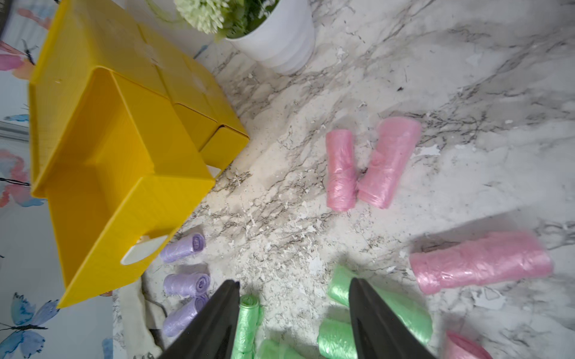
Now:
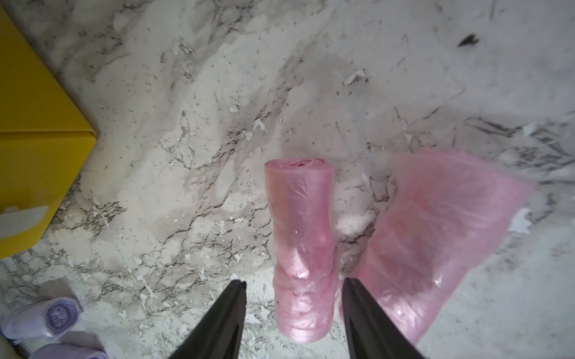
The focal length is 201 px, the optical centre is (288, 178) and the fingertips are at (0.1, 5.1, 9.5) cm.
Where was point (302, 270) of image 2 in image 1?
[339, 169]
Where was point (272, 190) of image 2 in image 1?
[328, 140]
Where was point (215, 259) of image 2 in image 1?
[294, 194]
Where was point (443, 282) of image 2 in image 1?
[395, 162]
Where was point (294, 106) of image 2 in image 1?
[338, 118]
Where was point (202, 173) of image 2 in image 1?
[295, 150]
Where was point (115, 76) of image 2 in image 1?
[263, 115]
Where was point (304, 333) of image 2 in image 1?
[339, 200]
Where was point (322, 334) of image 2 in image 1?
[349, 206]
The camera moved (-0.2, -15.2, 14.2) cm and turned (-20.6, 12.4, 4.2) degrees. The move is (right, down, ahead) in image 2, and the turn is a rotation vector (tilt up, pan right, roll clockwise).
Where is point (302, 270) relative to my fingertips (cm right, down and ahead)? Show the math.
In image 1: (339, 169)
Lens distortion: small
Without the rotation = (339, 169) rotated by (20.6, -12.4, -4.2) degrees = (293, 91)
Parallax in y = 91 − 270 = -179 px
Pixels from centre = 91 − 178 = -87 px
Depth = (focal length × move down − pixels from centre × move ahead) / parallax = (201 × (-15.2) − (-87) × 14.2) / (-179) = (-3055.2 − (-1235.4)) / (-179) = -1819.8 / (-179) = 10.2 cm
Right of the camera ≈ 0.7 cm
Down from the camera ≈ 4.4 cm
Offset = (right, down, depth) − fingertips = (0.7, 4.4, 10.2) − (0.1, 5.1, 9.5) = (0.6, -0.7, 0.7) cm
Between the fingers? maybe
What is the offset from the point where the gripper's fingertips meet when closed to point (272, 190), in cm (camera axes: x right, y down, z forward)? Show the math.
In image 1: (328, 140)
Lens distortion: small
Without the rotation = (328, 140) rotated by (20.6, -12.4, -4.2) degrees = (280, 56)
Parallax in y = 56 − 190 = -134 px
Pixels from centre = 56 − 178 = -122 px
Depth = (focal length × move down − pixels from centre × move ahead) / parallax = (201 × (-15.2) − (-122) × 14.2) / (-134) = (-3055.2 − (-1732.4)) / (-134) = -1322.8 / (-134) = 9.9 cm
Right of the camera = (x − centre x) × depth / focal length = (272 − 288) × 9.9 / 201 = -0.8 cm
Down from the camera = (y − centre y) × depth / focal length = (190 − 178) × 9.9 / 201 = 0.6 cm
Offset = (right, down, depth) − fingertips = (-0.8, 0.6, 9.9) − (0.1, 5.1, 9.5) = (-0.9, -4.5, 0.4) cm
Between the fingers? no
